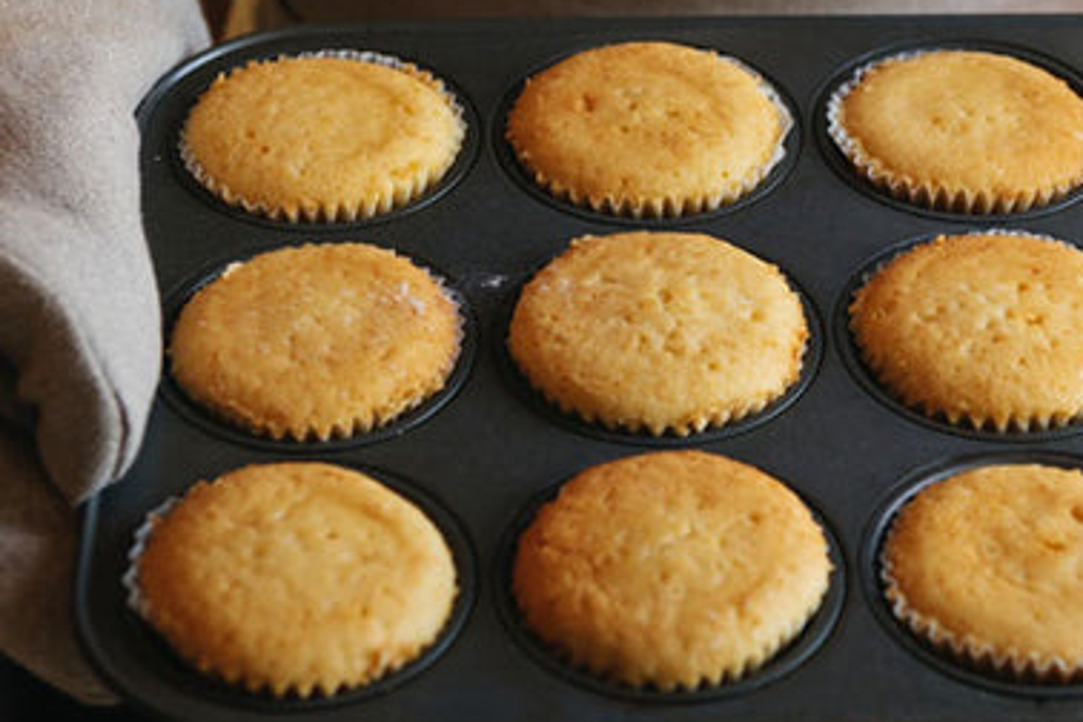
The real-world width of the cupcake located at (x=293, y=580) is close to 0.069 m.
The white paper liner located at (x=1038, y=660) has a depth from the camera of 0.651 m.
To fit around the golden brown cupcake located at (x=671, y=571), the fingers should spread 0.069 m.
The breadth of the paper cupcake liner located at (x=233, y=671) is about 0.058 m.
